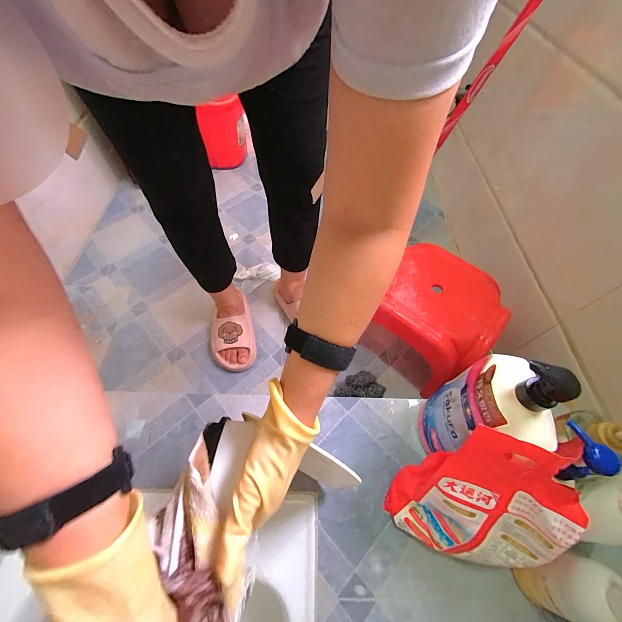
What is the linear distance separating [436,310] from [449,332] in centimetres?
5.9

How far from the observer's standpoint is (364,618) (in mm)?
419

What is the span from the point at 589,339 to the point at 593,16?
2.097 feet

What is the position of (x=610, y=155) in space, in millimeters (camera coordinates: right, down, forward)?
(546, -285, 515)

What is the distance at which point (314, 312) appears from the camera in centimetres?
25.0

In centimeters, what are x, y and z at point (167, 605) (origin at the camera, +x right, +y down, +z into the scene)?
(-10.8, 22.0, 21.1)

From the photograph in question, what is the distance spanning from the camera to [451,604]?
0.429 meters

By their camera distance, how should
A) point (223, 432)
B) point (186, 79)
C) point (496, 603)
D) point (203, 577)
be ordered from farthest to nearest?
point (496, 603) > point (223, 432) > point (203, 577) > point (186, 79)

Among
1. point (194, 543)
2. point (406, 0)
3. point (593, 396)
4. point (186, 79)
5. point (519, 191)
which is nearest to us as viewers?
point (406, 0)

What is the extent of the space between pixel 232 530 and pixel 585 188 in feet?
2.650

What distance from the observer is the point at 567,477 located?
345 mm

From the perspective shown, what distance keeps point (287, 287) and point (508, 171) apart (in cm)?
67.3

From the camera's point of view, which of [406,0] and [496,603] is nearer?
[406,0]

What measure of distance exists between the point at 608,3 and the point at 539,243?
0.444 m

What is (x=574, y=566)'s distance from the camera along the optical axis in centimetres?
36.4

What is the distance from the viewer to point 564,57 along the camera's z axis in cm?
62.0

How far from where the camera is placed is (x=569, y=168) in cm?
59.1

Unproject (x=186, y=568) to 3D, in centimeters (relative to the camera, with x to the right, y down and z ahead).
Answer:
(-10.7, 22.1, 24.3)

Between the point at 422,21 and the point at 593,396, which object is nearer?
the point at 422,21

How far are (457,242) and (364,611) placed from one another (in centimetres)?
103.7

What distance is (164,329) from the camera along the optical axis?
2.790 ft

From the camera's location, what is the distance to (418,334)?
2.014 ft

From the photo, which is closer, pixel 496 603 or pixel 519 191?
pixel 496 603
